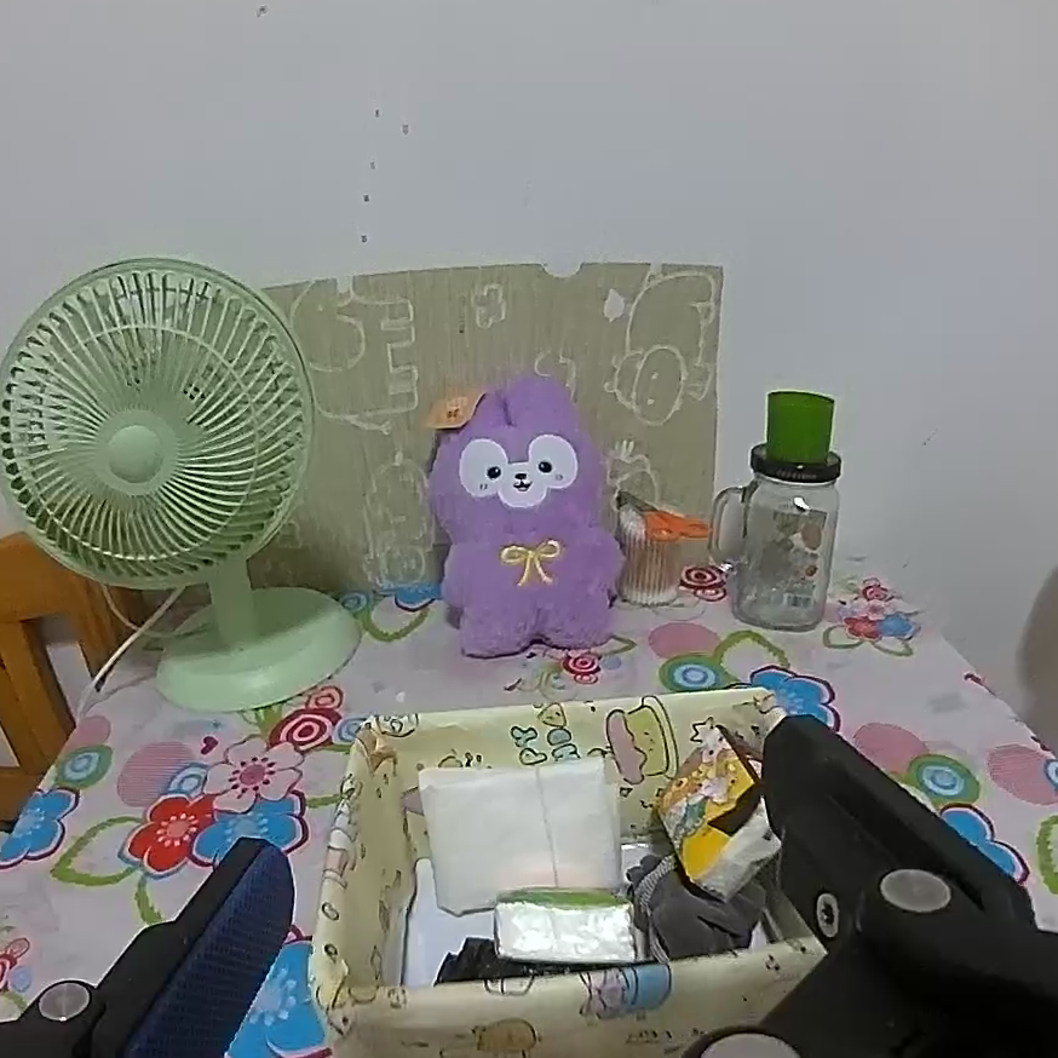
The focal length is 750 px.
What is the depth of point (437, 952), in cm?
32.4
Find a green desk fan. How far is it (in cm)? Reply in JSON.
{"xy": [151, 401], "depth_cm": 36.1}
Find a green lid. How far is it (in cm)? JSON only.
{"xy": [798, 417], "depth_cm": 52.6}
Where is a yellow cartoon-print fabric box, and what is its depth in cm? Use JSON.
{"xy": [609, 1034], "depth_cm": 22.4}
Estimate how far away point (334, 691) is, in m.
0.536
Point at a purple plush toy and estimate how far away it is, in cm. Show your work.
Position in the image: (535, 559)
Edge pixels: (443, 526), (601, 504)
Size in pixels = sqrt((601 - 443)**2 + (526 - 504)**2) = 160 px
Physical size ~ 12.4 cm
Depth = focal length * physical size / size in pixels = 750 * 12.4 / 160 = 58.1 cm
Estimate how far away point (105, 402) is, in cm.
35.3
